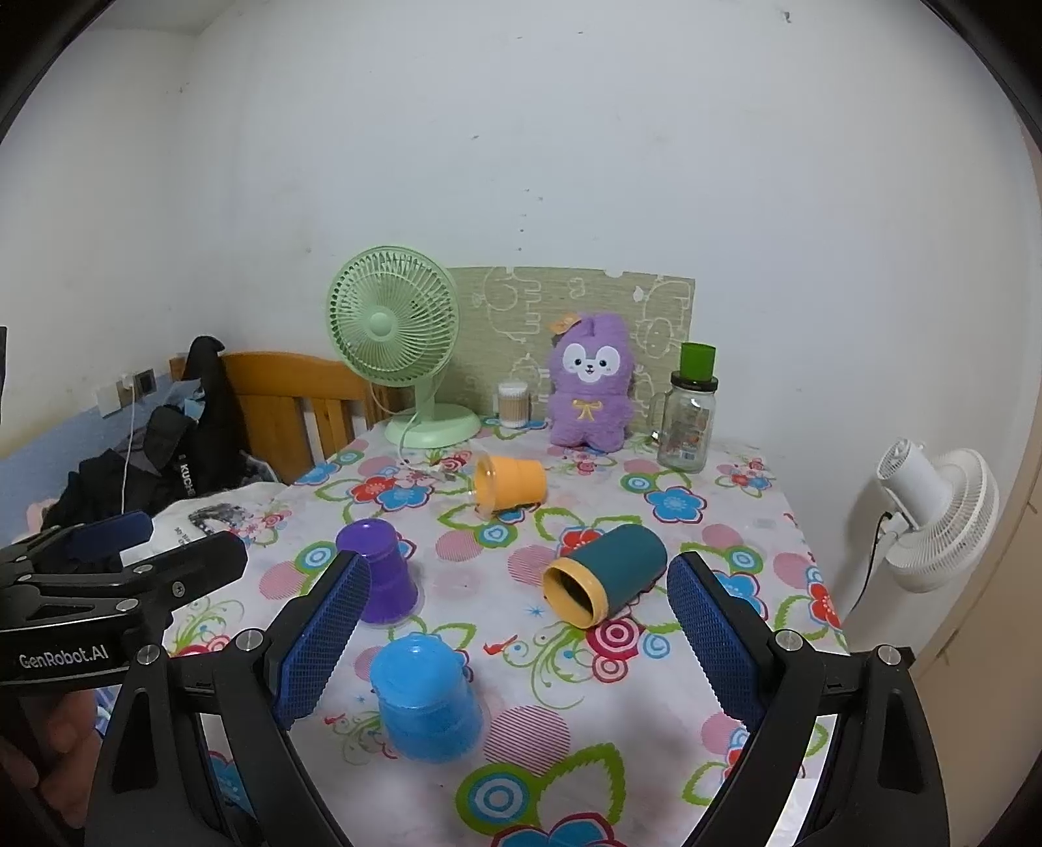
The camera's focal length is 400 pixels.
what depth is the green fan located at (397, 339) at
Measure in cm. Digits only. 55
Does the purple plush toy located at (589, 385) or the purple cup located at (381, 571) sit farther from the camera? purple plush toy
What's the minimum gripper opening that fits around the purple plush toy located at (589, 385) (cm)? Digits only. 14
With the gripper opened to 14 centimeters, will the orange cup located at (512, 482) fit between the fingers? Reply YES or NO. YES
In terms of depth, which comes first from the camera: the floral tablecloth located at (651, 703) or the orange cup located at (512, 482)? floral tablecloth
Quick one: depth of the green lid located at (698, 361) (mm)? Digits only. 515
